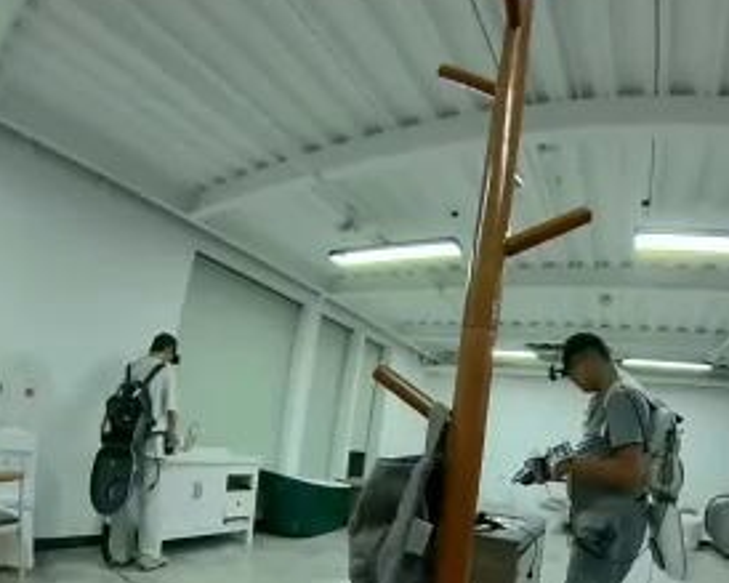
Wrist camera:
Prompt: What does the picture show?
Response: A wooden coat stand with a grey bag hanging on it stands in a white room, with two people wearing caps and backpacks behind it.

Prompt: From the spot at (x=416, y=472), how far is the pole at (x=477, y=336)?
Response: 0.5 feet.

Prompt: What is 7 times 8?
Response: 7 times 8 is 56.

Prompt: The pole at (x=477, y=336): less than 2.4 feet from camera? Yes or no?
Response: Yes.

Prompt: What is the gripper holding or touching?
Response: No gripper is visible in the photo, so nothing can be seen being held or touched by it.

